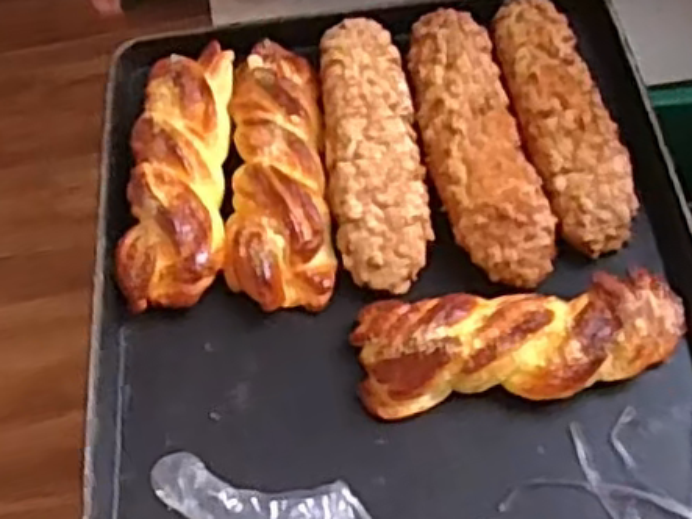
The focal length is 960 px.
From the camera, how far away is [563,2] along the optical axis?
29.57 inches

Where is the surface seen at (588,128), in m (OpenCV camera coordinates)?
(0.166, -0.090, 0.664)

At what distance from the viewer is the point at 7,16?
1.85 m

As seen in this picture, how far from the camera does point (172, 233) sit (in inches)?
25.69

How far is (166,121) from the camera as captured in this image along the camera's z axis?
0.69 m

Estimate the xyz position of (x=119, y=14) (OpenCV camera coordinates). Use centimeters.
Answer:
(-42.5, -45.8, 180.4)

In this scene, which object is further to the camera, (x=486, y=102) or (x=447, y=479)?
(x=486, y=102)

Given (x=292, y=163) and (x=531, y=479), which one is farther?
(x=292, y=163)

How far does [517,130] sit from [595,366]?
19.0 cm

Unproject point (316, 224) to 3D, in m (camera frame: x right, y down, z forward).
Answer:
(-0.020, -0.024, 0.661)

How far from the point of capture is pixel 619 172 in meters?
0.65

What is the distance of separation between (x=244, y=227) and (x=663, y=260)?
0.934ft

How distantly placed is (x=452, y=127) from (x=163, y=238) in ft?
0.70

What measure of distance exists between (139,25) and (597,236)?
135.8 cm

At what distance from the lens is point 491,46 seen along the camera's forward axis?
2.349 feet

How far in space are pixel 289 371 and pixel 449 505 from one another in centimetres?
13.5

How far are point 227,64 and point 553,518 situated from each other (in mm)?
405

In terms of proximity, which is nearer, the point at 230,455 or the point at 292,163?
the point at 230,455

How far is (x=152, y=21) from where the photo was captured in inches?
71.12

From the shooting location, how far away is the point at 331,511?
0.56m

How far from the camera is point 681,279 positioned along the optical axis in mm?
638
